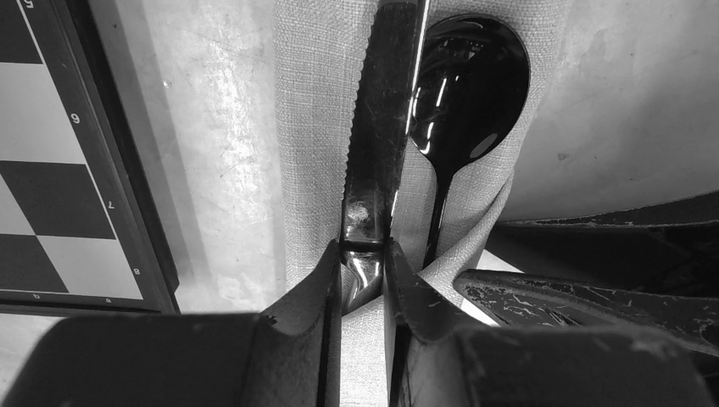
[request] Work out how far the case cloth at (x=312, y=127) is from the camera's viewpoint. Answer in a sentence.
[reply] In camera coordinates, the case cloth at (x=312, y=127) has a depth of 5 inches.
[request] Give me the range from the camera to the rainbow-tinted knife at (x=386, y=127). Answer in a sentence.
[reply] The camera sees the rainbow-tinted knife at (x=386, y=127) at a depth of 5 inches.
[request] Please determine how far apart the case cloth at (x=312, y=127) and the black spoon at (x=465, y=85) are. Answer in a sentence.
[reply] As the crow flies, the case cloth at (x=312, y=127) to the black spoon at (x=465, y=85) is 2 inches.
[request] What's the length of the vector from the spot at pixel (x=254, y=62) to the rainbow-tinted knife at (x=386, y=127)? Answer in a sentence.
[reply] The actual distance between the spot at pixel (x=254, y=62) and the rainbow-tinted knife at (x=386, y=127) is close to 2 inches.
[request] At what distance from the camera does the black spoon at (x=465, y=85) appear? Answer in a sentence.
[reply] In this image, the depth of the black spoon at (x=465, y=85) is roughly 5 inches.
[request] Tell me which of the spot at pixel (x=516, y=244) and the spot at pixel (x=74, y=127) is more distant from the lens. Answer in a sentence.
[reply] Between the spot at pixel (x=516, y=244) and the spot at pixel (x=74, y=127), the one lying at greater depth is the spot at pixel (x=516, y=244).
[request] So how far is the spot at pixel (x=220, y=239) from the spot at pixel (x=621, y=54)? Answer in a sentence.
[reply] The vector from the spot at pixel (x=220, y=239) to the spot at pixel (x=621, y=54) has a length of 7 inches.
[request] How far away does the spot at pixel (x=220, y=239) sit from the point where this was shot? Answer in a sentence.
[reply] From where the picture was taken, the spot at pixel (x=220, y=239) is about 7 inches away.
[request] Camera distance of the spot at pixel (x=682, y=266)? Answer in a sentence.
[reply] The z-distance from the camera to the spot at pixel (x=682, y=266) is 5 inches.
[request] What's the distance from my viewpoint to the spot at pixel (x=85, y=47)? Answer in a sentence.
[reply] The distance from the camera to the spot at pixel (x=85, y=47) comes out to 5 inches.
